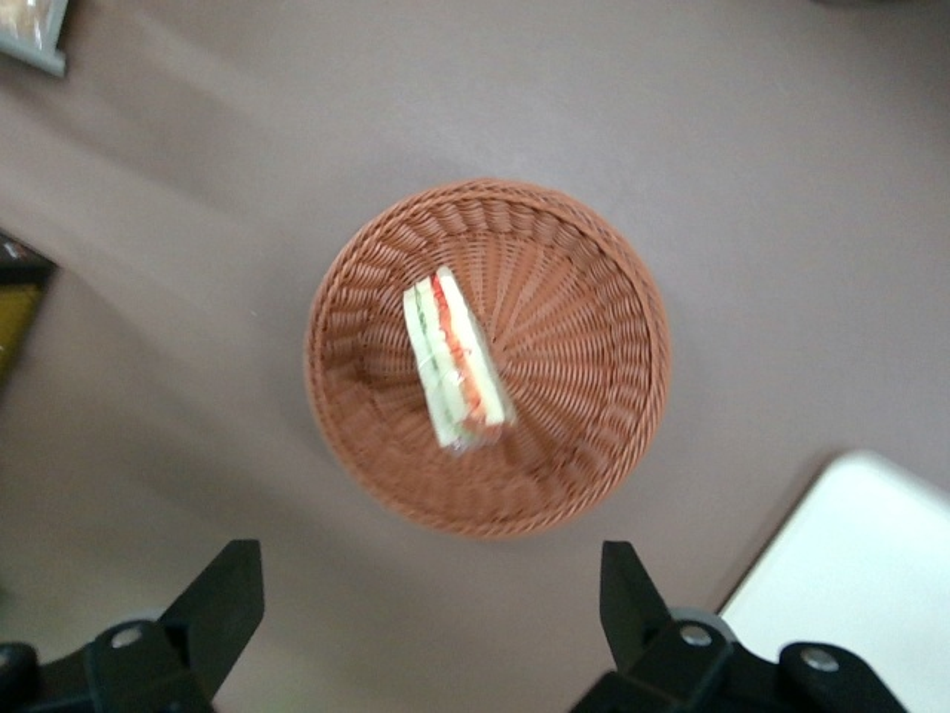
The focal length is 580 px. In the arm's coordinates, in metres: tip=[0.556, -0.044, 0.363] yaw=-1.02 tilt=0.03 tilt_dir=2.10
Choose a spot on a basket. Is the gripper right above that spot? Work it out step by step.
Basket: pixel (594, 444)
Where the gripper would land: (469, 380)
Gap right in the picture ~ 0.104 m
Gap up in the picture ~ -0.076 m
Picture right, in the arm's axes = (cos(yaw), sin(yaw)) = (cos(-1.02), sin(-1.02)) = (0.523, -0.852)
Picture up, in the arm's axes = (-sin(yaw), cos(yaw)) = (0.852, 0.523)
Move = gap right * picture right + gap up * picture up = 0.104 * (0.523, -0.852) + (-0.076) * (0.852, 0.523) = (-0.010, -0.128) m
Goal = tip + move = (0.556, -0.044) + (-0.010, -0.128) = (0.546, -0.172) m
Length of the move = sqrt((-0.010)**2 + (-0.128)**2) = 0.128 m
Lined up (within 0.02 m)? 0.128 >= 0.02, so no
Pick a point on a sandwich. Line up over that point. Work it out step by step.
Sandwich: pixel (456, 358)
Where the gripper would land: (469, 380)
Gap right in the picture ~ -0.010 m
Gap up in the picture ~ 0.013 m
Picture right, in the arm's axes = (cos(yaw), sin(yaw)) = (cos(-1.02), sin(-1.02)) = (0.523, -0.852)
Picture up, in the arm's axes = (-sin(yaw), cos(yaw)) = (0.852, 0.523)
Move = gap right * picture right + gap up * picture up = -0.010 * (0.523, -0.852) + 0.013 * (0.852, 0.523) = (0.006, 0.015) m
Goal = tip + move = (0.556, -0.044) + (0.006, 0.015) = (0.562, -0.029) m
Length of the move = sqrt(0.006**2 + 0.015**2) = 0.016 m
Lined up already (within 0.02 m)? 0.016 < 0.02, so yes
